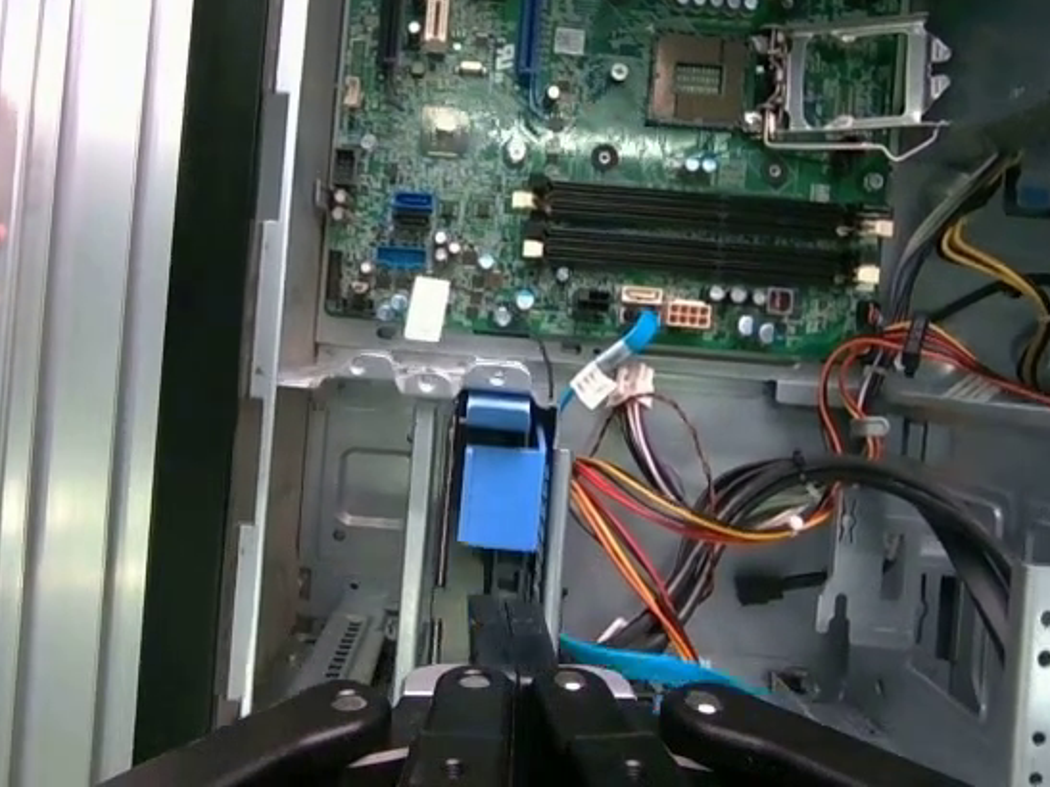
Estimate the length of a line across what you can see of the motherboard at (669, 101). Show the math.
Real size: about 24.4 cm
Endpoints: (341, 83), (922, 116)
Size in the image = sqrt((922 - 341)^2 + (116 - 83)^2) = 582 px
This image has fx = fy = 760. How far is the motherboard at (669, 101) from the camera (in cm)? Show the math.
Depth = focal length * real size / size in the image = 760 * 24.4 / 582 = 31.9 cm
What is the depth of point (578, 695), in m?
0.106
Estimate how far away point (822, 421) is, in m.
0.322
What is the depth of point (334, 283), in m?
0.333
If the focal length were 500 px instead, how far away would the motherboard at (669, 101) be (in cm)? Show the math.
Depth = focal length * real size / size in the image = 500 * 24.4 / 582 = 21.0 cm
